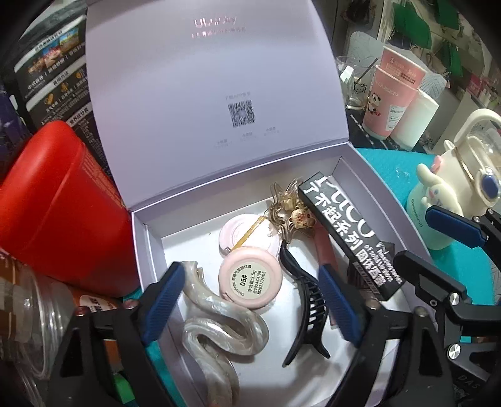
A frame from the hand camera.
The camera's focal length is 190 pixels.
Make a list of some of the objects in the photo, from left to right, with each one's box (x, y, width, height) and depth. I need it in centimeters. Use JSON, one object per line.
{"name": "pink round blush compact", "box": [219, 246, 63, 63], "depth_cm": 13.4}
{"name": "pink round blush compact", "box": [219, 214, 61, 43], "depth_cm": 17.1}
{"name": "gold flower hair claw", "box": [268, 178, 48, 66], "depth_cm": 16.7}
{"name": "black hair clip", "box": [279, 240, 51, 127], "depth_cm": 13.4}
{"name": "pink paper cup", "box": [363, 66, 53, 74], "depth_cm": 20.7}

